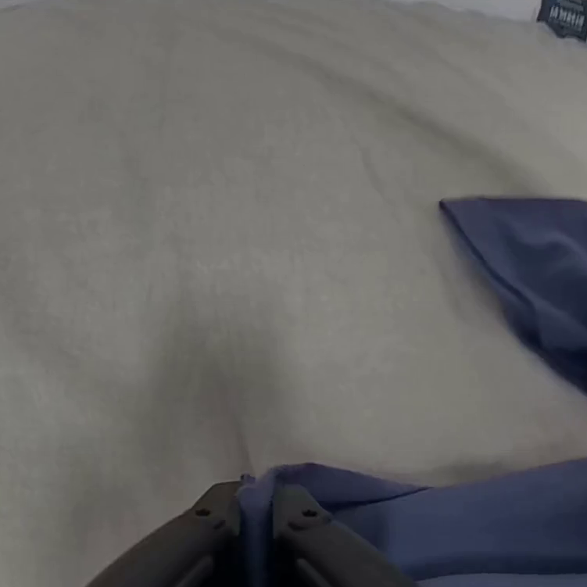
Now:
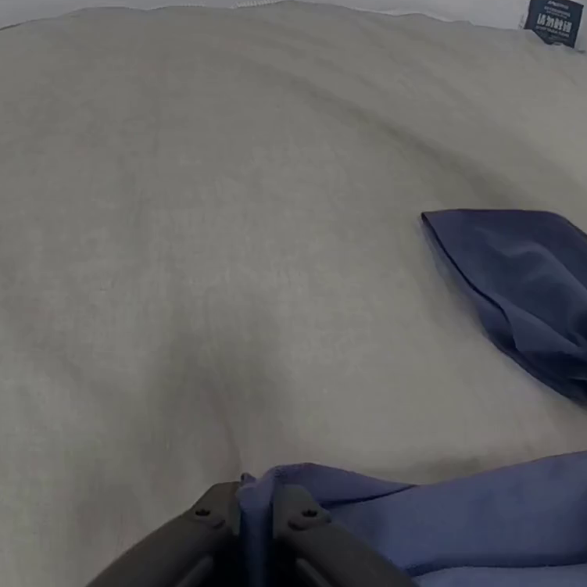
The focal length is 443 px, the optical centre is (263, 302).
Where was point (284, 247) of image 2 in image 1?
[297, 231]
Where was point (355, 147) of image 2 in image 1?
[370, 130]
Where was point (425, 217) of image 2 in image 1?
[444, 205]
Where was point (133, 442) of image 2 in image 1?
[133, 437]
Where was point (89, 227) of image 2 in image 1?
[90, 207]
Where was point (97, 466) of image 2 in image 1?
[94, 463]
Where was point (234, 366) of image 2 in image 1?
[244, 357]
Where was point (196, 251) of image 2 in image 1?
[204, 233]
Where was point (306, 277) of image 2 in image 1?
[321, 264]
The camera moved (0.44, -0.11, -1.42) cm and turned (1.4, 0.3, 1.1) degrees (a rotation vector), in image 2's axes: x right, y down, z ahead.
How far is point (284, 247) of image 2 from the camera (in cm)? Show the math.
Same point in image 1: (297, 231)
Lens distortion: small
Without the rotation = (297, 231) rotated by (-1.4, -0.3, -1.1) degrees = (293, 241)
Disparity in x = 293 - 284 = 9 px, too small to triangulate
Depth by eye ≈ 24.4 cm
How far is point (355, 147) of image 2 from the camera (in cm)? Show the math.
Same point in image 1: (370, 130)
Lens distortion: too large to triangulate
Depth by eye ≈ 31.8 cm
